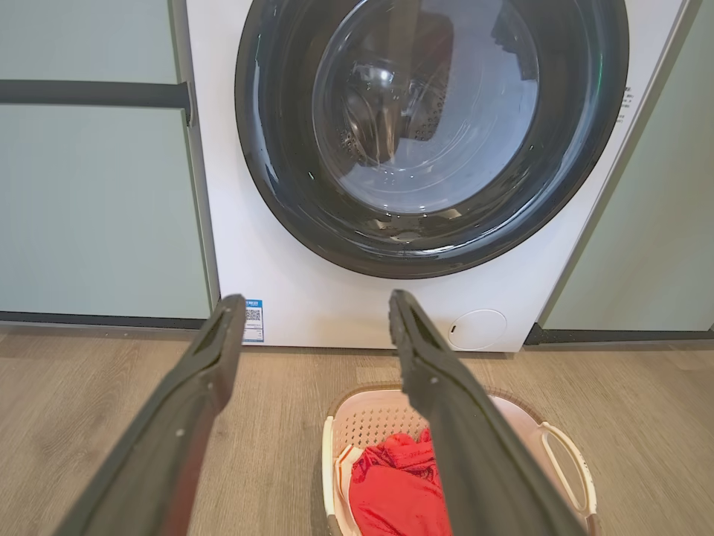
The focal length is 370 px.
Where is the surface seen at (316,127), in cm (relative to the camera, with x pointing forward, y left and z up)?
(49.1, 5.6, 19.2)

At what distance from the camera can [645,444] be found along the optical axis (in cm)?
67.9

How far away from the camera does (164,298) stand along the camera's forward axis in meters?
0.65

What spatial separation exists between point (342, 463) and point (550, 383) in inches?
19.21

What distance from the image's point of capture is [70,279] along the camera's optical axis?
0.61 metres

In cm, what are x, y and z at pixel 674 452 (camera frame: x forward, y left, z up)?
(67.1, -56.2, -32.8)

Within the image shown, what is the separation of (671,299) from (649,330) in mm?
89

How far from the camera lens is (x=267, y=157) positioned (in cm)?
47.6

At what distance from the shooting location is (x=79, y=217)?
0.54 metres

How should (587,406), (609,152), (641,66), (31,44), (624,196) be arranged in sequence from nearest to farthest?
(31,44) → (641,66) → (609,152) → (624,196) → (587,406)

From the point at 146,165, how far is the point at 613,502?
2.867 feet

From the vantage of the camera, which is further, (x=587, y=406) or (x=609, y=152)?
(x=587, y=406)

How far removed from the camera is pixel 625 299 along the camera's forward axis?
75.4cm

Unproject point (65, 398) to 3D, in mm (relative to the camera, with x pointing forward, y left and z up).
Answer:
(610, 525, -237)

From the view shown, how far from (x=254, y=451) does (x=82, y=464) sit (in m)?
0.27

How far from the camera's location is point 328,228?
55.1 cm

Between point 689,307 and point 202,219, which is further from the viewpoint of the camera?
point 689,307

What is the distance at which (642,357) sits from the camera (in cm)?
87.7

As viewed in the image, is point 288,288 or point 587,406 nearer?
point 288,288

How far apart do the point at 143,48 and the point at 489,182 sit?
49.2 cm

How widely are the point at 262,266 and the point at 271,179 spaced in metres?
0.17

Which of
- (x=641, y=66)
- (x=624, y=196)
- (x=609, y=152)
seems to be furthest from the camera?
(x=624, y=196)

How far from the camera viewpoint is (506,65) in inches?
18.37
